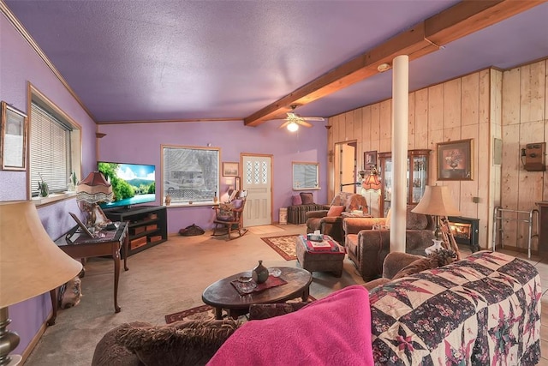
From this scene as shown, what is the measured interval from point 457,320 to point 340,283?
2.35m

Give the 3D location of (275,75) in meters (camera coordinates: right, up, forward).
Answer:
(0.02, 1.41, 3.37)

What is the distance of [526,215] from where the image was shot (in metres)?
4.23

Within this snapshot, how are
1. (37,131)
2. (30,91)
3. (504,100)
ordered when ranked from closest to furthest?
(30,91) → (37,131) → (504,100)

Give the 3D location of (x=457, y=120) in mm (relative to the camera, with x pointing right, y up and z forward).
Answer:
(3303, 1124, 4641)

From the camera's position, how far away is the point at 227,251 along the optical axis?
14.7ft

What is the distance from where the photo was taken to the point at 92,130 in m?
4.53

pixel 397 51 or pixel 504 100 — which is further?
pixel 504 100

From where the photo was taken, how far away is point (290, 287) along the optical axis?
2125 millimetres

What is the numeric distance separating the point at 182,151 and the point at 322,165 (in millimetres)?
3993

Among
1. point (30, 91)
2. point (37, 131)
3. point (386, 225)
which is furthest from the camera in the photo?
point (386, 225)

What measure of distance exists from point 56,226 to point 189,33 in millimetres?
2312

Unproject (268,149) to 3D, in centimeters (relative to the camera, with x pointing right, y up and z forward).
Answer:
(-15, 90, 698)

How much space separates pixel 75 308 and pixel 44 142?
1773 mm

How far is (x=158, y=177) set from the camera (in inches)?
223

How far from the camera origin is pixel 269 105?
5184mm

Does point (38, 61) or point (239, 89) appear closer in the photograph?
point (38, 61)

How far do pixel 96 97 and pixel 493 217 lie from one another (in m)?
6.35

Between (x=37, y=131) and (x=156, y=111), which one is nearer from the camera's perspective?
(x=37, y=131)

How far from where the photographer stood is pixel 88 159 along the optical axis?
4262 mm

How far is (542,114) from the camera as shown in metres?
3.98

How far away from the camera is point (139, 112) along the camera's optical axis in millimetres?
4543

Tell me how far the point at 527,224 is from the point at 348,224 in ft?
9.80
